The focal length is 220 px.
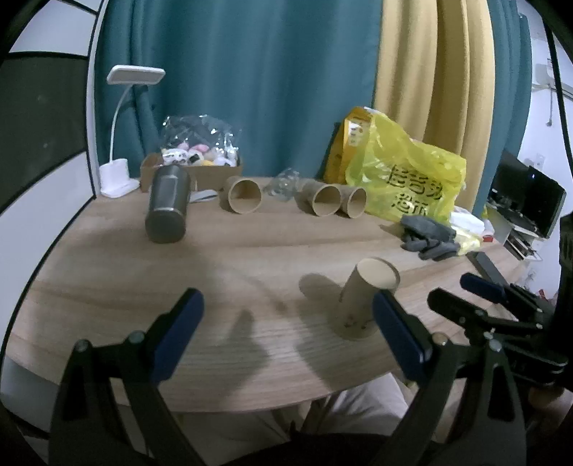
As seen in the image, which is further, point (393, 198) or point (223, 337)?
point (393, 198)

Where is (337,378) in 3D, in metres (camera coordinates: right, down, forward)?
(0.051, 0.148, 0.187)

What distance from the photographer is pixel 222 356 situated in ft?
0.631

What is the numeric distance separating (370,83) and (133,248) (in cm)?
76.8

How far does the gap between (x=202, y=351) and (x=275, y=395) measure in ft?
0.279

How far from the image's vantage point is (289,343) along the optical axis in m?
0.219

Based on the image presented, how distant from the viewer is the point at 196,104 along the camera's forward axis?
1.542 ft

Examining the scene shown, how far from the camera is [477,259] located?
38.3 centimetres

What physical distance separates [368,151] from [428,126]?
0.451 m

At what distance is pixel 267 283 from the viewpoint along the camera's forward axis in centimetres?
29.2

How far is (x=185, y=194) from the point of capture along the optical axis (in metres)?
0.354

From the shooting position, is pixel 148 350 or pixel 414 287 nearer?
pixel 148 350

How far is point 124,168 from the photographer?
1.444 feet

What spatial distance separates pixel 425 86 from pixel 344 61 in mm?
328

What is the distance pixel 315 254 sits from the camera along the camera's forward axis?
0.363m

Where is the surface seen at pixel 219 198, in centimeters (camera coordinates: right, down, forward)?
(-15.2, -7.7, 48.2)

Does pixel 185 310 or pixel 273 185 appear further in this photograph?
pixel 273 185

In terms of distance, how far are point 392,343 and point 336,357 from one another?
14.8cm

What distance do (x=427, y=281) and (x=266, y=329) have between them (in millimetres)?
292

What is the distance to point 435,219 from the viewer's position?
1.479 ft

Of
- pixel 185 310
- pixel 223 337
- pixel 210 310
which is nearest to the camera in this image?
pixel 185 310

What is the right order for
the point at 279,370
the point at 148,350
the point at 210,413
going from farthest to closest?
1. the point at 279,370
2. the point at 210,413
3. the point at 148,350

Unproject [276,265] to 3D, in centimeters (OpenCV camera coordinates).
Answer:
(-1.5, 4.7, 32.6)
